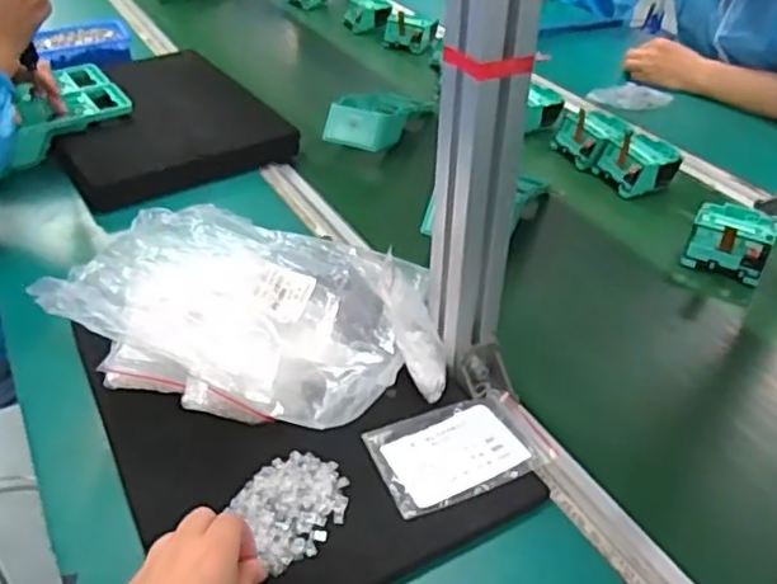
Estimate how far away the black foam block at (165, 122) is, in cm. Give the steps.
Edges: (70, 180), (287, 120)
Real size ≈ 28.7 cm
Apparent size = √((287 - 70)² + (180 - 120)²) = 225 px
Focal length ≈ 730 px
Distance = focal length × real size / apparent size = 730 × 28.7 / 225 = 93.1 cm
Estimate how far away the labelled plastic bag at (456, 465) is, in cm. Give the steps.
Edges: (382, 480), (530, 431)
Real size ≈ 11.1 cm
Apparent size = √((530 - 382)² + (480 - 431)²) = 156 px
Distance = focal length × real size / apparent size = 730 × 11.1 / 156 = 51.9 cm
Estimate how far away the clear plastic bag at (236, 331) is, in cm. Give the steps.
Edges: (31, 284), (441, 397)
Real size ≈ 33.6 cm
Apparent size = √((441 - 31)² + (397 - 284)²) = 425 px
Distance = focal length × real size / apparent size = 730 × 33.6 / 425 = 57.7 cm
